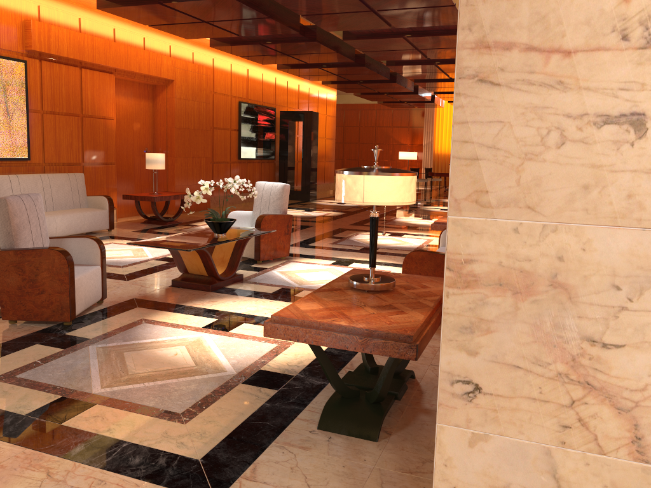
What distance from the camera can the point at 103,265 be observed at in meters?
4.86

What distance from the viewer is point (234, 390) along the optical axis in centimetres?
322

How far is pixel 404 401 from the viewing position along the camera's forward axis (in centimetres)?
313

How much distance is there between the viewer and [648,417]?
141cm

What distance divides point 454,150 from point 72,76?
9.05m

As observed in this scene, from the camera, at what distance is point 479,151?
4.90 feet

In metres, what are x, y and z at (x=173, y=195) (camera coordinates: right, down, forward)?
(-2.71, -0.47, 10.08)

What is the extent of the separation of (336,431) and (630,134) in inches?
78.3

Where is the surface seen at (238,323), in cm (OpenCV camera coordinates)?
(-69, 81, 446)

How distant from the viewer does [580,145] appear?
1.40 metres

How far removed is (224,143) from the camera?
1358 cm

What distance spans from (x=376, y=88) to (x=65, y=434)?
14997 mm

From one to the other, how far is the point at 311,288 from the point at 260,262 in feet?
4.46

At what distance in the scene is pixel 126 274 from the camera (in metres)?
6.10

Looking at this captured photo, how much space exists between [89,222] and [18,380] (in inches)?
224

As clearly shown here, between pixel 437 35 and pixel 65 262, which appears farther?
pixel 437 35

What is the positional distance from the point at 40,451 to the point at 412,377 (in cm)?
203

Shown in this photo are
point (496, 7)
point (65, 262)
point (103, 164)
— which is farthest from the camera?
point (103, 164)

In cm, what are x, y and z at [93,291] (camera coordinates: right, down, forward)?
(-191, 58, 465)

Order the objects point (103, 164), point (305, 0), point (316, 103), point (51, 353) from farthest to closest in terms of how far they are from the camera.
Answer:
1. point (316, 103)
2. point (103, 164)
3. point (305, 0)
4. point (51, 353)

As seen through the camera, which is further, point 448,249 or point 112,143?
point 112,143

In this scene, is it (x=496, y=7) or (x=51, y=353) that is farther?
(x=51, y=353)

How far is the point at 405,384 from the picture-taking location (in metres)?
3.14
